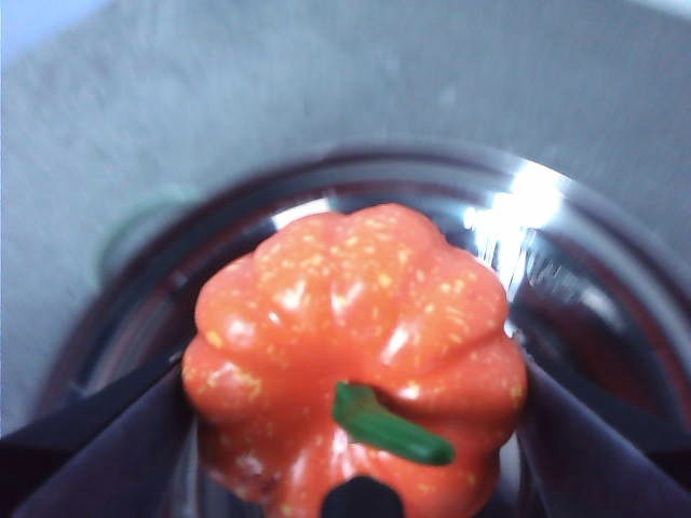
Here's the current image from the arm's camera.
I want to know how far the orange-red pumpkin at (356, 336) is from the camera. 99 mm or so.
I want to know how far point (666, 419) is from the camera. 165 mm or so.
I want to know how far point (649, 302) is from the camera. 170 mm or so.
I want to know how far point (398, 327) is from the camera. 101 mm or so.
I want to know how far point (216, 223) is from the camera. 220 mm or so.
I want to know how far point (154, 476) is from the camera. 108 mm or so.
